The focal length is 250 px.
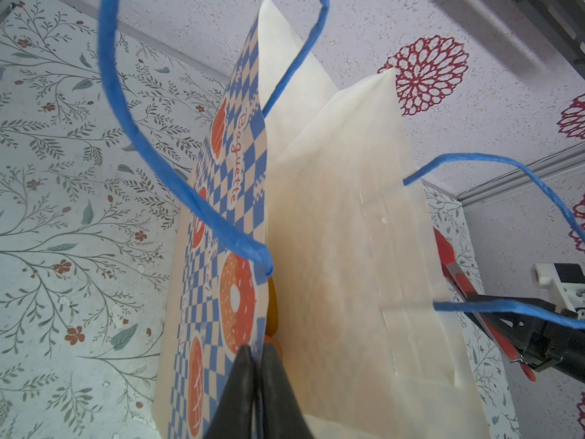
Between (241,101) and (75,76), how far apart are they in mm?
376

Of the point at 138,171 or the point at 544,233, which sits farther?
the point at 544,233

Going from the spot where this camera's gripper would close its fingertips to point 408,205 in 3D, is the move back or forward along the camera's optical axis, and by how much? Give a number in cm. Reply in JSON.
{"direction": "forward", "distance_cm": 8.7}

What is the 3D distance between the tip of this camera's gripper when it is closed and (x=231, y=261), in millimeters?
48

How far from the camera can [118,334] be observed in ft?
0.877

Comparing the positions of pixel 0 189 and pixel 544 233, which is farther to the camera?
pixel 544 233

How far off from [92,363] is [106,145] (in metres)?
0.270

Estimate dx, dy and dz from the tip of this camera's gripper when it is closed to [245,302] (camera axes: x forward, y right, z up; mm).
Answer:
(12, -7, 16)

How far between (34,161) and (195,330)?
31.5 centimetres

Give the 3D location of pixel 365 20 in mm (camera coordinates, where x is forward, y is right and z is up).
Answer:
(448, 123, 326)

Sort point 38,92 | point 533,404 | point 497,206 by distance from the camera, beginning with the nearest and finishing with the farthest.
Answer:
point 38,92, point 533,404, point 497,206

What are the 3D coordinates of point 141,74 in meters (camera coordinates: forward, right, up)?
(0.393, -0.264, 0.236)

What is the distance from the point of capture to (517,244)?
2.499 feet

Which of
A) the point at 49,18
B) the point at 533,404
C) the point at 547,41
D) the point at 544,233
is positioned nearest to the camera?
the point at 49,18

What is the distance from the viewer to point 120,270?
0.945 feet

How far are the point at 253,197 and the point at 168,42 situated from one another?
516 mm

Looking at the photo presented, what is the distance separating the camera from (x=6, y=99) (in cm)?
27.4

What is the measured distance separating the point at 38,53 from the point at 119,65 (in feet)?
0.351

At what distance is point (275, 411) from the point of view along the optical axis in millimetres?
61

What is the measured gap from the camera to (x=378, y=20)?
44.9 cm

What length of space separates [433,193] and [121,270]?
2.632 feet

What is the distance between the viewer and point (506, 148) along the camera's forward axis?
0.708 m

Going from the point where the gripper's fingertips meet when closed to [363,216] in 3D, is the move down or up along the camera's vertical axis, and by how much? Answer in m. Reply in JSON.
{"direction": "up", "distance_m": 0.053}

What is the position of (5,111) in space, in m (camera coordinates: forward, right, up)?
(0.270, -0.375, 0.133)

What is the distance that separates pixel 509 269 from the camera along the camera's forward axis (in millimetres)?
761

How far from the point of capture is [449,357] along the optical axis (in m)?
0.155

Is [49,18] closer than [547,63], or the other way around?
[49,18]
